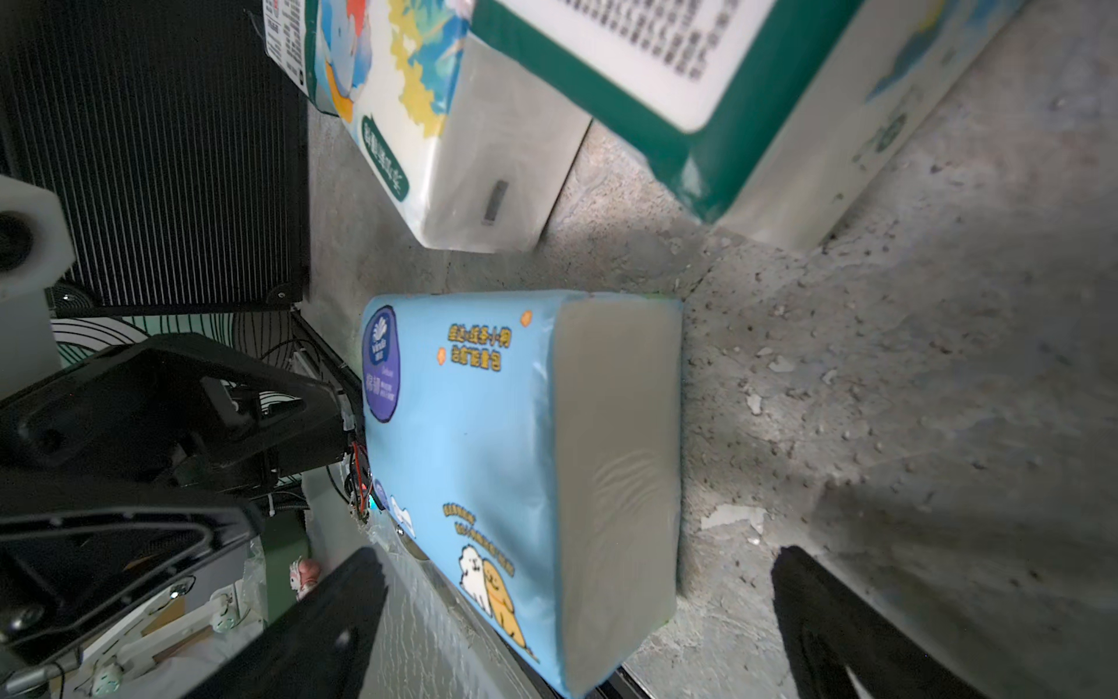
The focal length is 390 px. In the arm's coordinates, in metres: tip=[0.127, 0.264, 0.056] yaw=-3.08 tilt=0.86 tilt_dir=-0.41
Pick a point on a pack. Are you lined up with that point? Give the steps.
Pack: at (515, 459)
Where the gripper would land if lowered vertically: (601, 550)
Error right in the picture ≈ -0.018 m
Error up in the picture ≈ 0.021 m
Picture right, in the arm's axes = (cos(yaw), sin(yaw)) = (cos(-3.08), sin(-3.08)) = (-0.998, -0.062)
Picture up, in the arm's axes = (-sin(yaw), cos(yaw)) = (0.062, -0.998)
Move = error right × picture right + error up × picture up = -0.018 × (-0.998, -0.062) + 0.021 × (0.062, -0.998) = (0.019, -0.020) m
New position = tip + move = (0.127, 0.264) + (0.019, -0.020) = (0.146, 0.244) m
Distance to move = √(0.019² + (-0.020)²) = 0.028 m
Lined up (within 0.02 m)? 0.028 ≥ 0.02, so no
